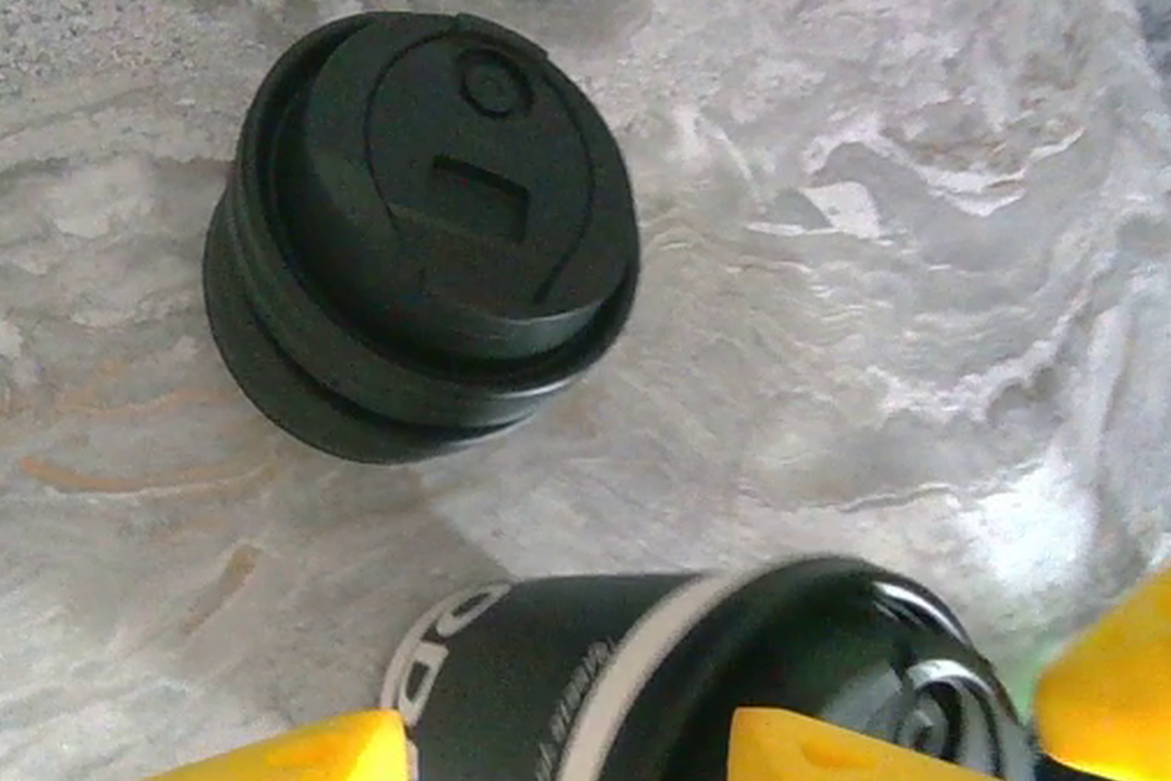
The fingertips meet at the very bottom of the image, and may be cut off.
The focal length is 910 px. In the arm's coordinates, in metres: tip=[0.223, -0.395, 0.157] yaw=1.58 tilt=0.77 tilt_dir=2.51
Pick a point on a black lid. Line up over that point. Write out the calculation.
Black lid: pixel (427, 223)
Spot straight below the gripper: (272, 644)
Gap right in the image ~ 0.011 m
Gap up in the image ~ 0.082 m
Image right, in the arm's axes = (cos(yaw), sin(yaw)) = (cos(1.58), sin(1.58)) = (-0.009, 1.000)
Image up, in the arm's axes = (-sin(yaw), cos(yaw)) = (-1.000, -0.009)
Move = gap right * image right + gap up * image up = 0.011 * (-0.009, 1.000) + 0.082 * (-1.000, -0.009) = (-0.082, 0.010) m
Goal = tip + move = (0.223, -0.395) + (-0.082, 0.010) = (0.141, -0.385) m
Distance to move = sqrt((-0.082)**2 + 0.010**2) = 0.083 m
Lined up already (within 0.02 m)? 0.083 >= 0.02, so no
